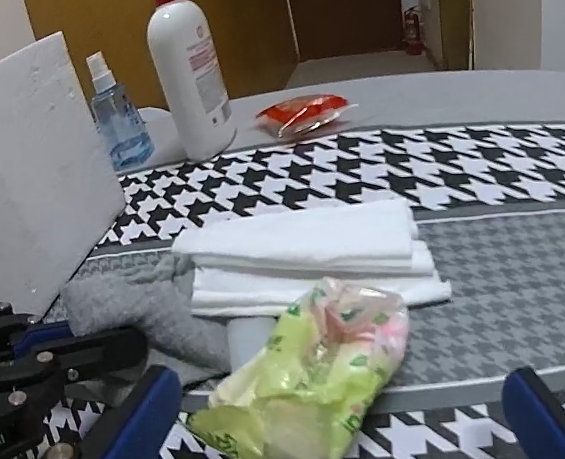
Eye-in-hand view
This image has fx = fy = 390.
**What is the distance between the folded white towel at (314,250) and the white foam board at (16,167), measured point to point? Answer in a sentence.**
Between the folded white towel at (314,250) and the white foam board at (16,167), the distance is 0.200 m.

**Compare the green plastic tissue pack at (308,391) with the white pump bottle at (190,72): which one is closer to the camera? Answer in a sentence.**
Of the green plastic tissue pack at (308,391) and the white pump bottle at (190,72), the one in front from the camera's view is the green plastic tissue pack.

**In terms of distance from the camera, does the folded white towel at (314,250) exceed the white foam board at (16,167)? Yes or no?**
no

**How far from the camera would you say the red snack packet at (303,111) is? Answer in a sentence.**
The depth of the red snack packet at (303,111) is 0.323 m.

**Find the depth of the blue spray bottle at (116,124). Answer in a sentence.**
The blue spray bottle at (116,124) appears at a camera distance of 0.374 m.

